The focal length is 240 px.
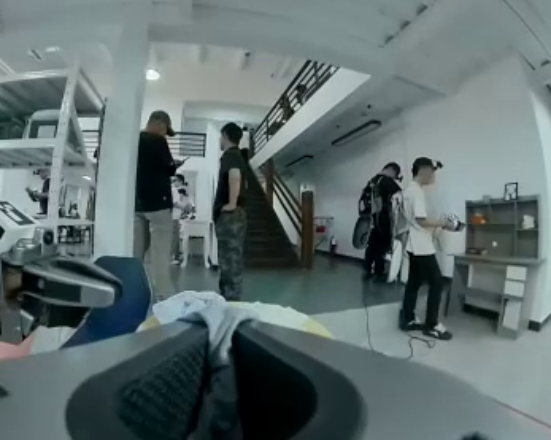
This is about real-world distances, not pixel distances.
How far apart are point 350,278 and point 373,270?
0.462 metres

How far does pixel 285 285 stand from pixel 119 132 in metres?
2.424

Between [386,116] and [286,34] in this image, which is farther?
[386,116]

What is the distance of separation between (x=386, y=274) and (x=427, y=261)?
1266 mm

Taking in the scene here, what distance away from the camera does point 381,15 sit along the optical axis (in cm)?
173.4

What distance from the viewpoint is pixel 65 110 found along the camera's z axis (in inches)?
34.01

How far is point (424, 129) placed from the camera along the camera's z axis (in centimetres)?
316.5

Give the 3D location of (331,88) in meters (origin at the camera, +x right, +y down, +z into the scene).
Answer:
(0.853, -1.852, 3.175)

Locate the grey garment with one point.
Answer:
[215, 407]

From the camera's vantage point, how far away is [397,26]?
1857 mm

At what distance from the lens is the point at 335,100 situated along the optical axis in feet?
10.195

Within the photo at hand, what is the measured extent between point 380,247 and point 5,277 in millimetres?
3556

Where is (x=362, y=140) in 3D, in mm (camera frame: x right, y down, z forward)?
(1704, -1480, 4447)

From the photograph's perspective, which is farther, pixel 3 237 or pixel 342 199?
pixel 342 199

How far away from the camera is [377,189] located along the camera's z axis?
3.084 m

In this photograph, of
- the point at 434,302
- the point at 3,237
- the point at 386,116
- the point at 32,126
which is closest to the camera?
the point at 3,237

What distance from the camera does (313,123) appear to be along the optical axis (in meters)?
3.752

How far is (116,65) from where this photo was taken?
4.357 feet
